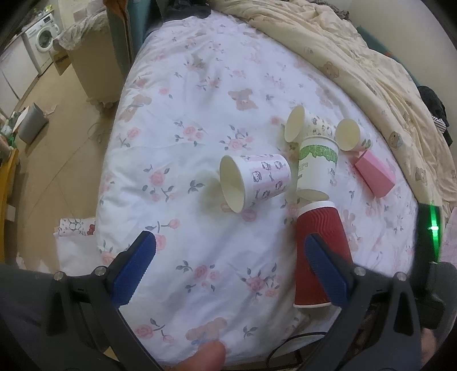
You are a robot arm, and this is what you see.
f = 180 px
Copying the photo's arrangement of the smaller white paper cup seen at column 351, row 137 and the patterned paper cup seen at column 250, row 179 onto a shelf, which side would the smaller white paper cup seen at column 351, row 137 occupy, left or right? Answer in JSON.
=> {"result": "right"}
Which side of the image, right or left, is nearer to the smaller white paper cup seen at column 351, row 137? Answer in JSON.
=> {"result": "right"}
Using a depth slice that isolates whichever of the patterned paper cup seen at column 250, row 179 and the smaller white paper cup seen at column 351, row 137 is nearer, would the slice contain the smaller white paper cup seen at column 351, row 137? Answer in JSON.
=> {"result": "no"}
